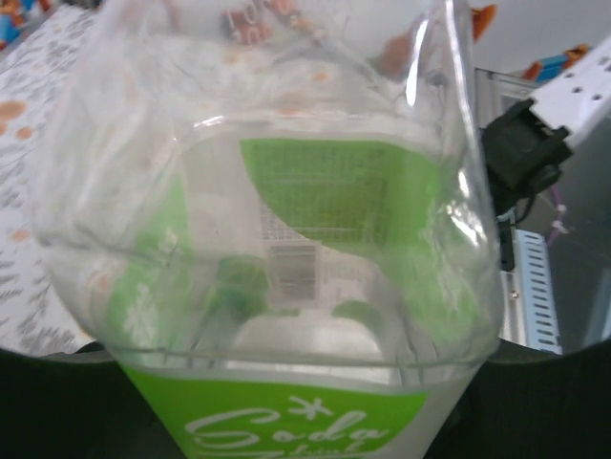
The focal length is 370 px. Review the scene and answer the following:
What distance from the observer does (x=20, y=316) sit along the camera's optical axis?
0.380m

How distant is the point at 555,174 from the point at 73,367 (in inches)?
18.12

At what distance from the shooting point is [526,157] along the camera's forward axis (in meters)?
0.382

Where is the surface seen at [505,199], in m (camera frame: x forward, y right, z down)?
(0.446, 0.245, -0.037)

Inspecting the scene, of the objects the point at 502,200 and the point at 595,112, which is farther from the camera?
the point at 502,200

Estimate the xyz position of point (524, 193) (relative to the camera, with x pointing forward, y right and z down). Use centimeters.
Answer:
(41.7, 25.1, -4.1)

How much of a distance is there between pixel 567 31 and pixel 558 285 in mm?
424

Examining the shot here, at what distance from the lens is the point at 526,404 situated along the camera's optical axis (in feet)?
0.098

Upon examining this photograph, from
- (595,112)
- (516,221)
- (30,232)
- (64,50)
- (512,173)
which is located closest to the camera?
(595,112)

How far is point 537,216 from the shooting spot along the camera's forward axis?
0.510 metres

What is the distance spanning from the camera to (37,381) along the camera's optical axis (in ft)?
0.107

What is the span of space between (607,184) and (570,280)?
20.2 cm

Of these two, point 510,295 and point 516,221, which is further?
point 516,221

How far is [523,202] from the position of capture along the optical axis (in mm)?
522

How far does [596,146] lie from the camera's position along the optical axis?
595 millimetres

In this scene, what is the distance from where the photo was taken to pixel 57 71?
0.577 meters

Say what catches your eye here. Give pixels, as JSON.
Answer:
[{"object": "bottle", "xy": [286, 249]}]

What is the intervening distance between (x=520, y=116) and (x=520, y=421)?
0.435 metres
